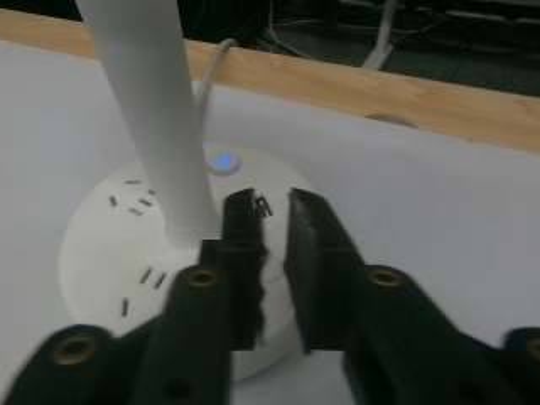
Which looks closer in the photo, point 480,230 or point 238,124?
point 480,230

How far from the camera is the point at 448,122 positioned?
0.286 metres

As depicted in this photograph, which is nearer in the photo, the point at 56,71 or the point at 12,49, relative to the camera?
the point at 56,71

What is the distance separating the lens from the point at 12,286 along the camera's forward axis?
0.550 feet

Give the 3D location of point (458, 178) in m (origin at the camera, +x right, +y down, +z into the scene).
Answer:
(0.105, -0.014, 0.217)

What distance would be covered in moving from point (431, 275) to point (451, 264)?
13 millimetres

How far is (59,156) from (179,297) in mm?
213

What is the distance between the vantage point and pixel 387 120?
29.0cm

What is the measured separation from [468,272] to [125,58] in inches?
6.64

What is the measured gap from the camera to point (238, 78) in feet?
1.095

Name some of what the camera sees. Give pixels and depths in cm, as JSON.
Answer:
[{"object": "stem", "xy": [149, 108], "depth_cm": 9.9}]

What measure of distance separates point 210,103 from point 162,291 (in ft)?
0.561

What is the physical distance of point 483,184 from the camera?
213 millimetres

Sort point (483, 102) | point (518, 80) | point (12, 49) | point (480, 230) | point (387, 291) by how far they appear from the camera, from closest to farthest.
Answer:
1. point (387, 291)
2. point (480, 230)
3. point (483, 102)
4. point (12, 49)
5. point (518, 80)

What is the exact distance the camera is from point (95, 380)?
5.0cm

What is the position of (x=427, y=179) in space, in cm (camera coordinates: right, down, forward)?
(8.8, -1.3, 21.6)

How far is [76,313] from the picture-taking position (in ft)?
0.425

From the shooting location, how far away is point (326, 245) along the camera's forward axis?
79mm
